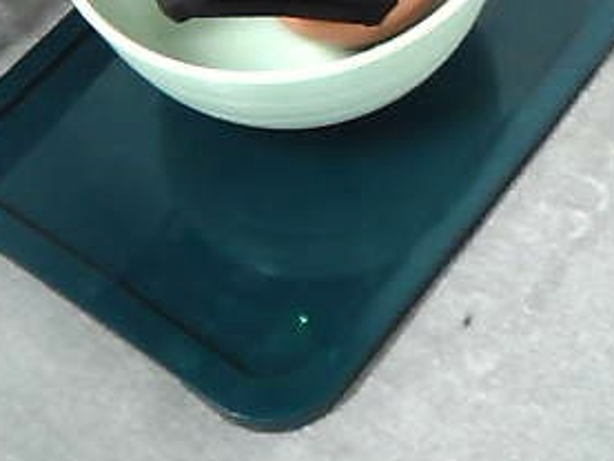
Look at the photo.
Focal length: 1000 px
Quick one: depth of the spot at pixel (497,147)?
Maybe 31.2cm.
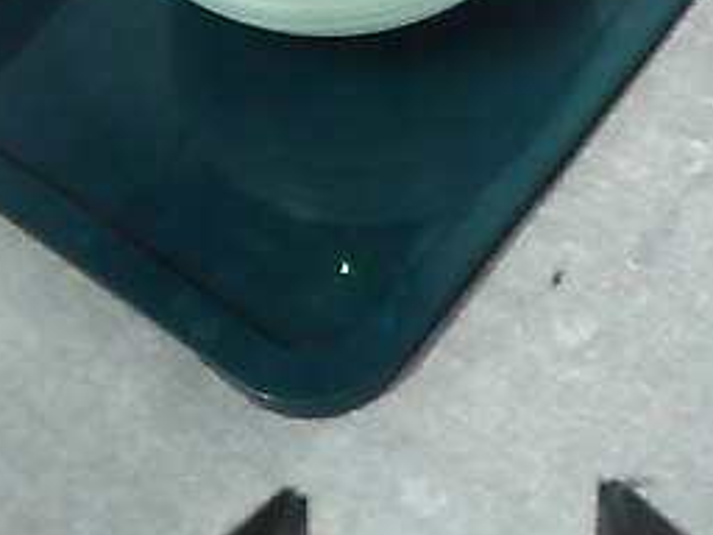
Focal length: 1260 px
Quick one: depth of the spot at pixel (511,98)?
Maybe 31.1cm.
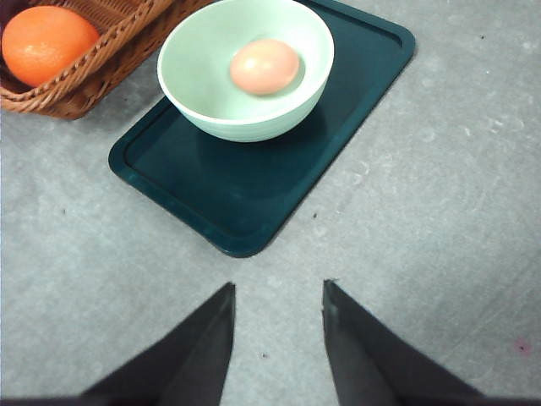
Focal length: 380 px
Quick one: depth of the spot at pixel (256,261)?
Maybe 28.3cm.
